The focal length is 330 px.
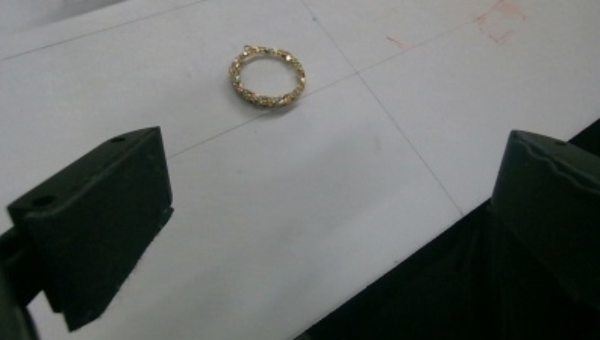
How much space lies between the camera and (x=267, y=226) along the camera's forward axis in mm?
164

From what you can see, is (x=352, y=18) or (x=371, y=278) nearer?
(x=371, y=278)

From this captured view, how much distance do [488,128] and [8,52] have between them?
0.281m

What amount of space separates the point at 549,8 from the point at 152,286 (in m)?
0.345

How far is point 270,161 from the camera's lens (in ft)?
0.581

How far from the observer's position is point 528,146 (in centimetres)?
7.4

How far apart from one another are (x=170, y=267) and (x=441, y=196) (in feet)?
0.479

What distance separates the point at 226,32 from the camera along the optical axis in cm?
20.6

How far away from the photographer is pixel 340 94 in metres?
0.200

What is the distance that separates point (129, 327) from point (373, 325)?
0.108 meters

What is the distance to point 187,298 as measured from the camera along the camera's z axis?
14.6 cm

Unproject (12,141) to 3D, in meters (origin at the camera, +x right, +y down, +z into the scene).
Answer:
(-0.139, -0.014, 0.163)

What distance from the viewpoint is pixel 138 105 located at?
17.9cm

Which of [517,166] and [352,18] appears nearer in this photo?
[517,166]

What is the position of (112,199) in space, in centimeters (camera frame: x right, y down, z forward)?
(-3.8, 0.6, 6.7)

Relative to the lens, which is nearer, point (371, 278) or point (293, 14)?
point (371, 278)

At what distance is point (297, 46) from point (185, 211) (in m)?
0.123

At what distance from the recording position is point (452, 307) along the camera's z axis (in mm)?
163

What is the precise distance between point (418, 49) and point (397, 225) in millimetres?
126

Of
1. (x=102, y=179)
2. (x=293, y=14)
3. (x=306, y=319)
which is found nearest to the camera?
(x=102, y=179)

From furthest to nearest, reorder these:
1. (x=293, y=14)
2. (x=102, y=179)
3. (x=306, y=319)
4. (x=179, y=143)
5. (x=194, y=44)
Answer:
(x=293, y=14)
(x=194, y=44)
(x=179, y=143)
(x=306, y=319)
(x=102, y=179)

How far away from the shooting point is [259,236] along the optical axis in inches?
6.36

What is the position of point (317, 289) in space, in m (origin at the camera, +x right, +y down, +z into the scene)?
(0.008, 0.056, 0.156)
